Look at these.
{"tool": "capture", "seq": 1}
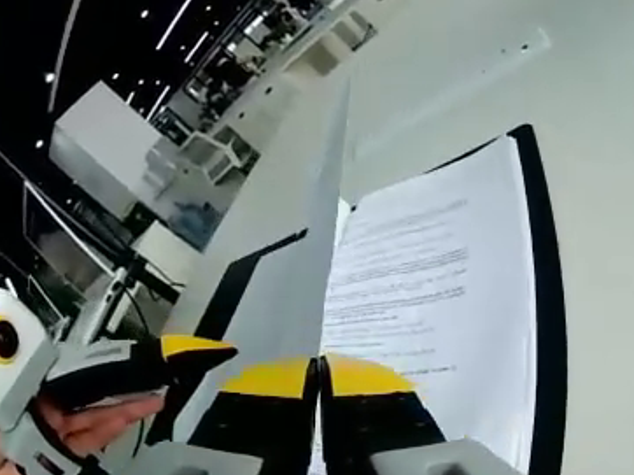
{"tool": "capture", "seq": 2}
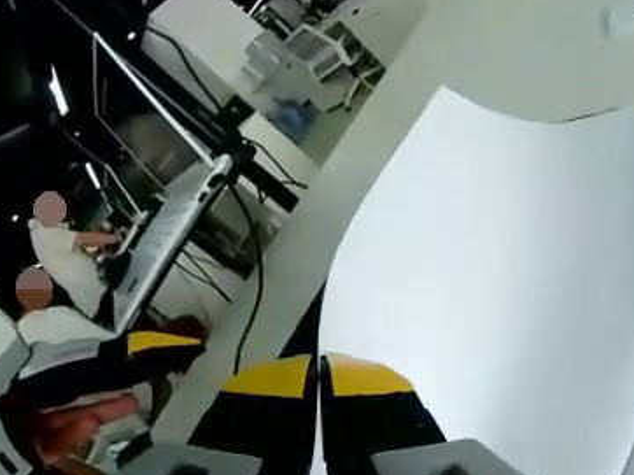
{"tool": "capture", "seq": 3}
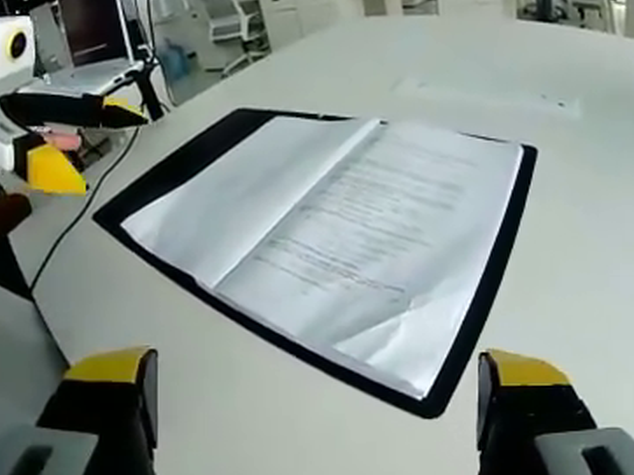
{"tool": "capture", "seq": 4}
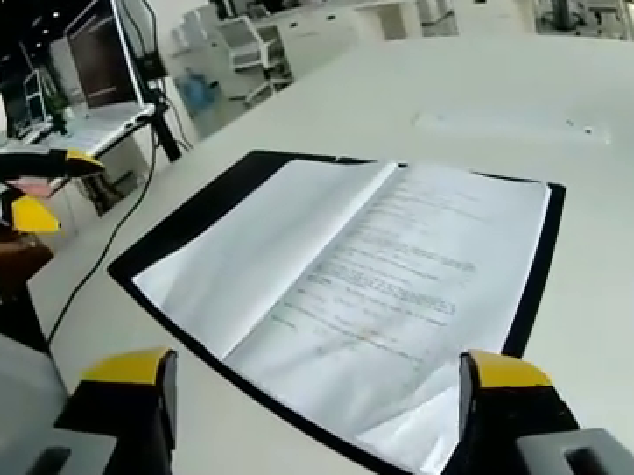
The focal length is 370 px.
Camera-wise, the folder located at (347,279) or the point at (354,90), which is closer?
folder located at (347,279)
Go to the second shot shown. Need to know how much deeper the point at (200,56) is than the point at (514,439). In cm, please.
361.8
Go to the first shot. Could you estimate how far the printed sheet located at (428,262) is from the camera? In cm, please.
25.4
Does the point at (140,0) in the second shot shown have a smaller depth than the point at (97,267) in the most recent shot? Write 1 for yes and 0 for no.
0
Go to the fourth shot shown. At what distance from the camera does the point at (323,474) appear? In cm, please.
20.2
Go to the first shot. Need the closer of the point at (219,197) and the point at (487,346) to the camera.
point at (487,346)
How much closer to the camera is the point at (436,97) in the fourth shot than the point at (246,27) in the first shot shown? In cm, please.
427.5
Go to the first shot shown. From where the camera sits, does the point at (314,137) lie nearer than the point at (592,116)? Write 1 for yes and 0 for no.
0
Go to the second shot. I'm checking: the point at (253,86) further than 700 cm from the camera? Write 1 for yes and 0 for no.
0
